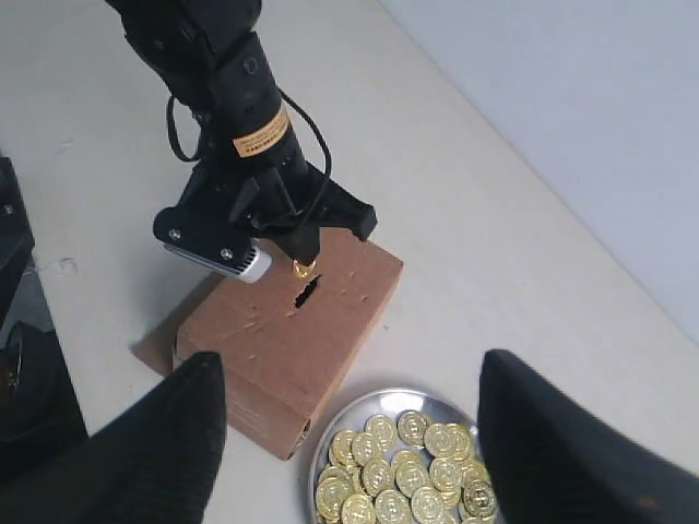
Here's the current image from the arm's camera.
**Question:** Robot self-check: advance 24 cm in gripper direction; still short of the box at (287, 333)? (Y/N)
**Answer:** Y

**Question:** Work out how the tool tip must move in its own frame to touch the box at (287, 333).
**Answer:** Using the gripper's own axes, the move from the fingertips to the box at (287, 333) is 0.049 m to the left, 0.172 m down and 0.317 m forward.

